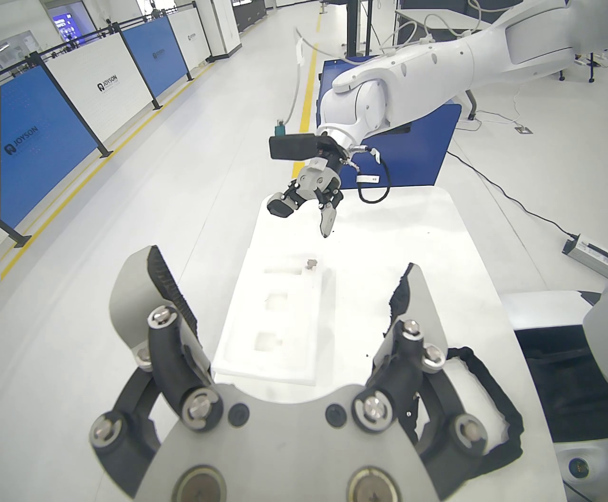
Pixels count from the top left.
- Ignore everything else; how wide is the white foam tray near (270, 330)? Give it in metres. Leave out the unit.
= 0.201
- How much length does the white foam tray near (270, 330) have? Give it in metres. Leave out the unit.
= 0.283
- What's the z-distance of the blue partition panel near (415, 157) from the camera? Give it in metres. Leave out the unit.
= 0.710
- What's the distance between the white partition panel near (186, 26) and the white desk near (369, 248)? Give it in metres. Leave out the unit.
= 6.044
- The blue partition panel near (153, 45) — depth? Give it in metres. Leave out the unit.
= 3.357
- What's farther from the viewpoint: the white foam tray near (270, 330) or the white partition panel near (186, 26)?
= white partition panel
